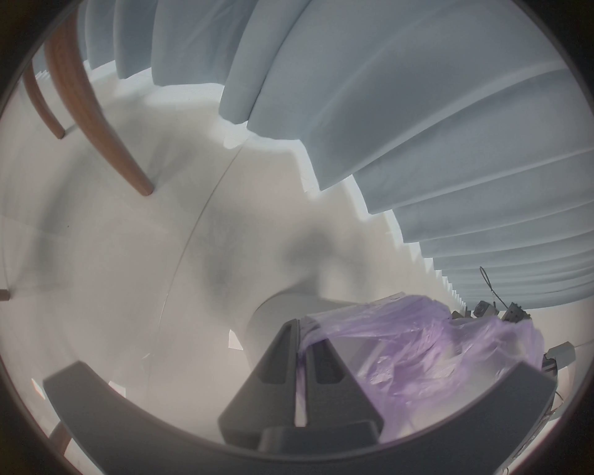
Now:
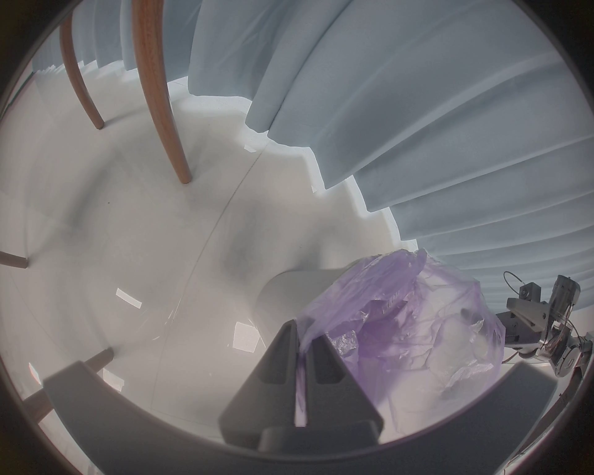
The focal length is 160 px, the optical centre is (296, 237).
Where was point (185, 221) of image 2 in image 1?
[151, 241]
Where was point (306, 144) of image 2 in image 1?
[294, 137]
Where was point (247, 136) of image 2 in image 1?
[222, 130]
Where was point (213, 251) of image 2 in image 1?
[186, 276]
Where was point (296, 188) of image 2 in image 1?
[284, 190]
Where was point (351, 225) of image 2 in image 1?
[350, 230]
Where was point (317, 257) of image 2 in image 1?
[312, 271]
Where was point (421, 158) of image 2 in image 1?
[433, 154]
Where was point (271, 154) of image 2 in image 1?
[253, 150]
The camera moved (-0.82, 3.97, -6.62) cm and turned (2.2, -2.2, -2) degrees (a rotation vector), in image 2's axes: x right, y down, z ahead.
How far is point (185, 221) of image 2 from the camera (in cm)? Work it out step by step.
Same point in image 1: (151, 241)
Lens distortion: too large to triangulate
Depth by eye ~ 28.6 cm
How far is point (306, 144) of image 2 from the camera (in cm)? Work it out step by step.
Same point in image 1: (294, 137)
Lens distortion: too large to triangulate
Depth by eye ~ 40.9 cm
